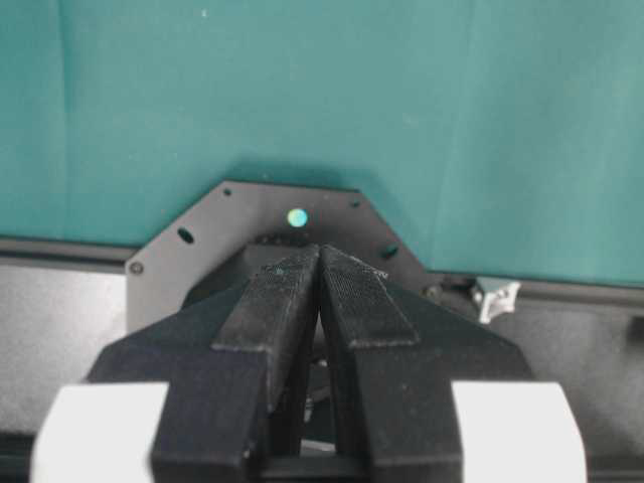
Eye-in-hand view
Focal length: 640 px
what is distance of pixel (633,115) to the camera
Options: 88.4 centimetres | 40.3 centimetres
40.3 centimetres

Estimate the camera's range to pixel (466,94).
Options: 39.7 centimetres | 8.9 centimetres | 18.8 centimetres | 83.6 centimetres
39.7 centimetres

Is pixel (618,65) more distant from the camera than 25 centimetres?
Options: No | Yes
Yes

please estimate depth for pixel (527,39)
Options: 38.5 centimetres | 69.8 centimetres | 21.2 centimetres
38.5 centimetres

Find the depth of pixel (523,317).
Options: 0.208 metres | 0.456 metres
0.456 metres

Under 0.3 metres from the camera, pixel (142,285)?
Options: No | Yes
No

